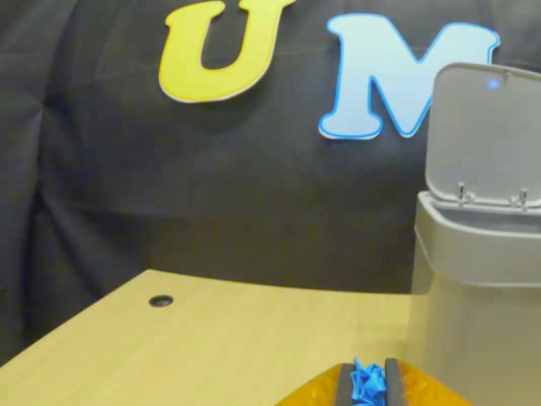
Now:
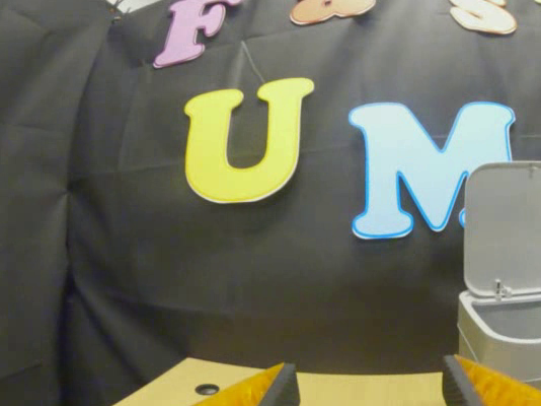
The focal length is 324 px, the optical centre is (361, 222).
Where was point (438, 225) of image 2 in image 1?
[408, 131]
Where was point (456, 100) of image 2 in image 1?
[440, 20]
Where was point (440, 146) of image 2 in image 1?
[418, 57]
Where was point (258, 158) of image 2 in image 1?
[232, 60]
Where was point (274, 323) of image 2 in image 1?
[232, 229]
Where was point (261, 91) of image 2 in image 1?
[243, 2]
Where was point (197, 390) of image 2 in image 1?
[151, 302]
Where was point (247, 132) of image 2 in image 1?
[224, 37]
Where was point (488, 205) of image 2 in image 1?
[456, 104]
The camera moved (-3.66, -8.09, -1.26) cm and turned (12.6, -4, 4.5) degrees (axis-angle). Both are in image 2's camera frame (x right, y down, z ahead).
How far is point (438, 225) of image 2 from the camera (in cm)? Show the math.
Same point in image 1: (408, 131)
Lens distortion: too large to triangulate
Depth ≈ 74.9 cm
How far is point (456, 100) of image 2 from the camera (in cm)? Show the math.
Same point in image 1: (440, 20)
Lens distortion: too large to triangulate
Depth ≈ 78.1 cm
